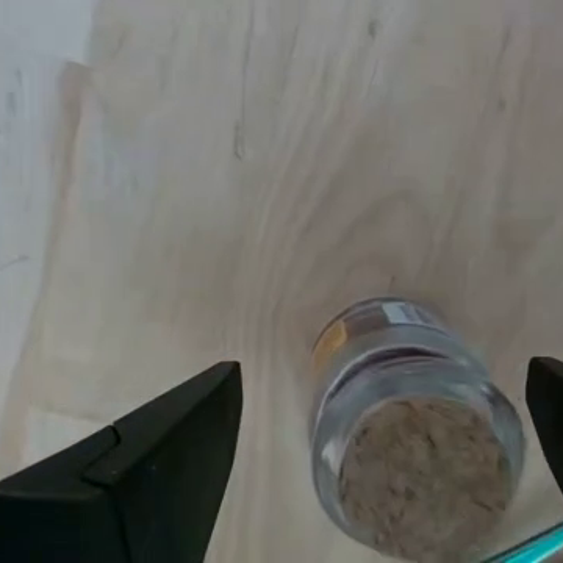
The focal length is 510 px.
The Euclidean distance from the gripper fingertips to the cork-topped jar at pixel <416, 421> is 2.7 centimetres.
